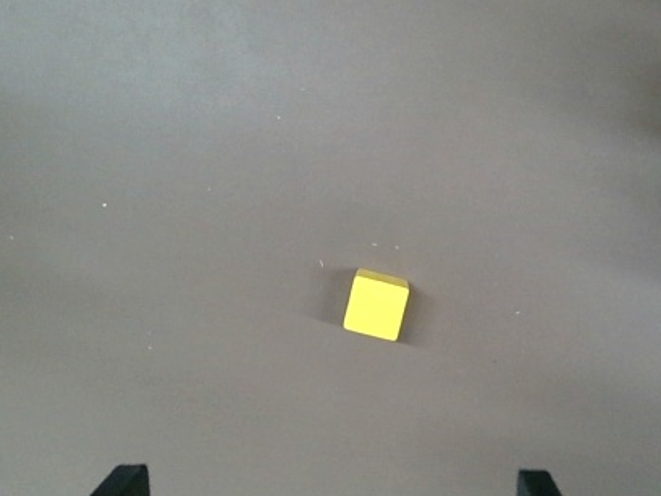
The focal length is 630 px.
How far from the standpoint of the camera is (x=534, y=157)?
56.4 cm

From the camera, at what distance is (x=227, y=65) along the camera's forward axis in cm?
59.3

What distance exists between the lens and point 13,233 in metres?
0.640

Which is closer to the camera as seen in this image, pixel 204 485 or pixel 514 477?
pixel 514 477

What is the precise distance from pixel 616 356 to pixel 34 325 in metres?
0.573

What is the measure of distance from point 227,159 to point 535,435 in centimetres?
40.0

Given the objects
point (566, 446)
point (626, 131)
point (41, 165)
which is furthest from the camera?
point (41, 165)

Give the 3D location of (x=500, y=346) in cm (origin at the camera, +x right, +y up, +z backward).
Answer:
(16.3, -9.5, -58.8)

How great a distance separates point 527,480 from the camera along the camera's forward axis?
139mm

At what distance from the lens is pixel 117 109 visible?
0.612m

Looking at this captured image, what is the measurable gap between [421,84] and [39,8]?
0.366m

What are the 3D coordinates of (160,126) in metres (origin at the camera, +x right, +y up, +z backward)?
(-0.159, 0.115, -0.608)

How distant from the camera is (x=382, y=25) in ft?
1.869

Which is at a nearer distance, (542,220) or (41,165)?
(542,220)

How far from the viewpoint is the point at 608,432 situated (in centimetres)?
58.3

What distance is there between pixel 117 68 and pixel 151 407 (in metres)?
0.333

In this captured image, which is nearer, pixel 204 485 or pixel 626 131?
pixel 626 131

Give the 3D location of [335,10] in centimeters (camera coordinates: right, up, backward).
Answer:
(0.6, 21.7, -57.4)

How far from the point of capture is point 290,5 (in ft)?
1.900

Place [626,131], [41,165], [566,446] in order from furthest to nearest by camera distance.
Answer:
[41,165] → [566,446] → [626,131]

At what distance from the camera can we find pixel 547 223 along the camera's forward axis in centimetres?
56.9

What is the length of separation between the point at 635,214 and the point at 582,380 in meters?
0.166

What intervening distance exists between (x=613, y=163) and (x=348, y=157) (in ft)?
0.801
